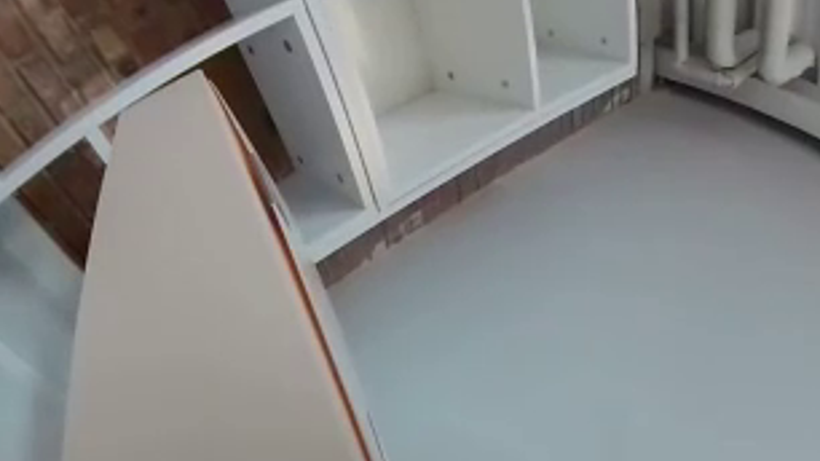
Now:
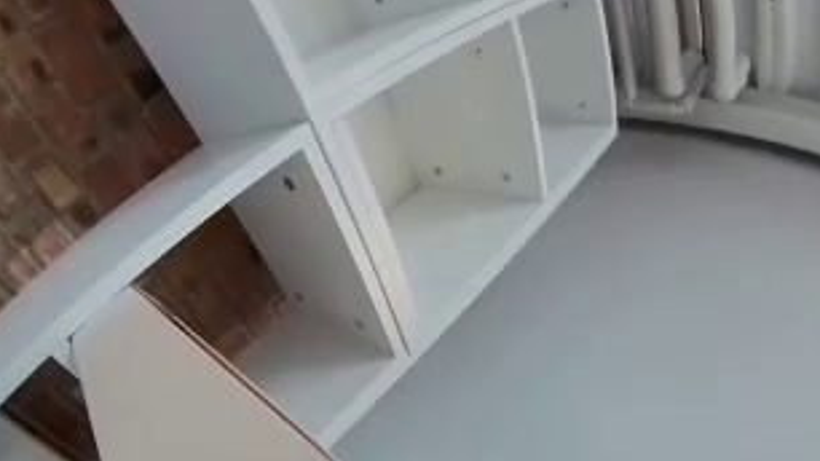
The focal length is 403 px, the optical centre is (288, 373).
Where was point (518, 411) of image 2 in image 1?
[491, 310]
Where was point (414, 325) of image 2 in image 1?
[385, 186]
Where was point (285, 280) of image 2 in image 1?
[290, 144]
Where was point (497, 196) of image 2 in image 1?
[496, 102]
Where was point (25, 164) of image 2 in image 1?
[85, 23]
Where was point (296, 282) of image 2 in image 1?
[297, 146]
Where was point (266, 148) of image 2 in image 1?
[265, 11]
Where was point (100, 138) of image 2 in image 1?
[149, 7]
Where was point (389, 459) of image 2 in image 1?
[366, 334]
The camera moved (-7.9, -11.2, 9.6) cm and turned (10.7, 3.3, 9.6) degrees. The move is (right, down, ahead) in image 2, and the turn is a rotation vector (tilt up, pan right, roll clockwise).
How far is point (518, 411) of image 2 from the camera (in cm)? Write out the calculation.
Same point in image 1: (491, 310)
Lens distortion: too large to triangulate
Estimated depth ≈ 67.0 cm
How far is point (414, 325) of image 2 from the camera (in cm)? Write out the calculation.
Same point in image 1: (385, 186)
Lens distortion: too large to triangulate
Estimated depth ≈ 43.3 cm
